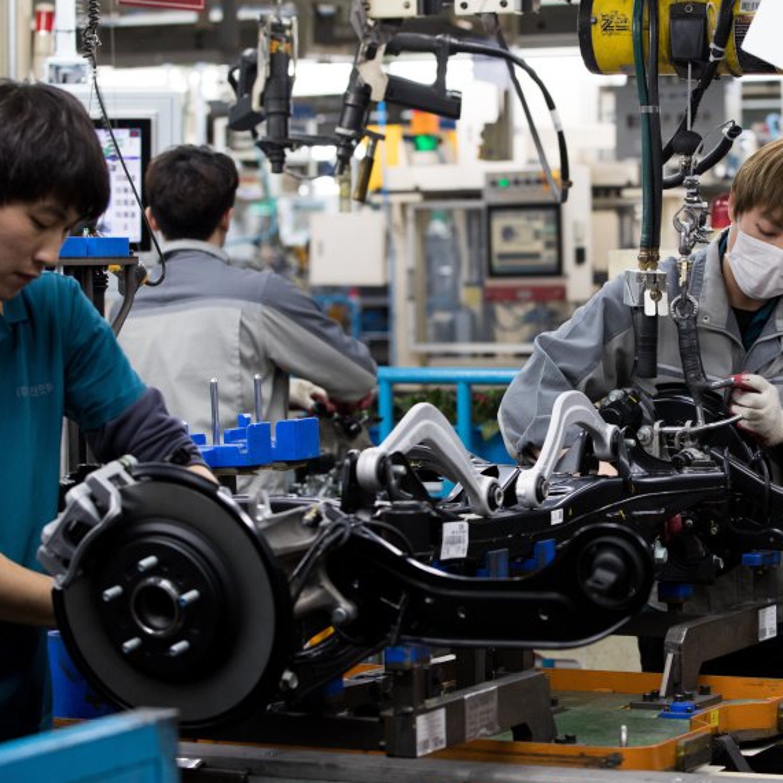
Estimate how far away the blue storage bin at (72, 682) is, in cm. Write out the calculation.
Edges: (49, 633), (108, 715)
True size ≈ 14.8 cm
Apparent size = √((108 − 49)² + (715 − 633)²) = 101 px
Focal length ≈ 1750 px
Depth = focal length × true size ÷ apparent size = 1750 × 14.8 ÷ 101 = 256.4 cm
